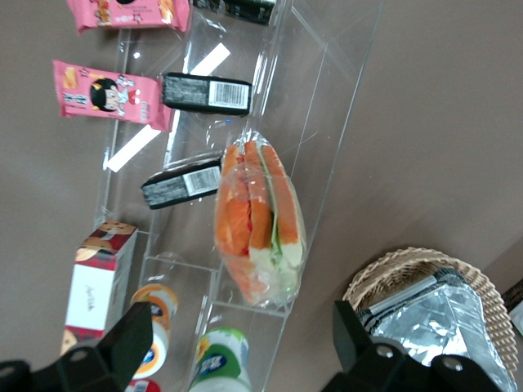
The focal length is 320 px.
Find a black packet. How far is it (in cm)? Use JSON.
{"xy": [193, 93], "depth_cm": 25.8}
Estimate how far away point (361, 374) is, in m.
0.082
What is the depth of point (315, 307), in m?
0.483
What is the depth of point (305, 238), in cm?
18.0
